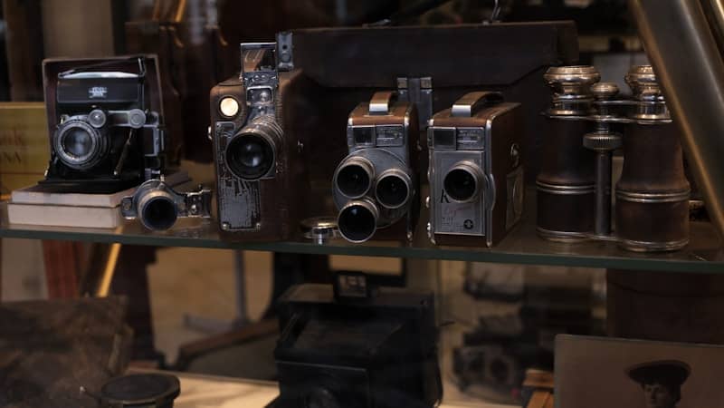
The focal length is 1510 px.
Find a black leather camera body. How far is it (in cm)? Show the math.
Location: (102, 125)
Edges: (100, 60), (104, 192)
Span in pixels = sqrt((104 - 100)**2 + (192 - 60)**2) = 132 px
Physical span ~ 12.7 cm
Distance = focal length * physical span / span in pixels = 1510 * 12.7 / 132 = 145.3 cm
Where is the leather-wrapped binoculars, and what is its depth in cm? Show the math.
Location: (590, 163)
Edges: (581, 67), (639, 250)
Span in pixels = sqrt((639 - 581)**2 + (250 - 67)**2) = 192 px
Physical span ~ 16.2 cm
Distance = focal length * physical span / span in pixels = 1510 * 16.2 / 192 = 127.4 cm
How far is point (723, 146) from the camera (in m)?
1.14
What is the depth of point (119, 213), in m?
1.42
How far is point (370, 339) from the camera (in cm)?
143.5
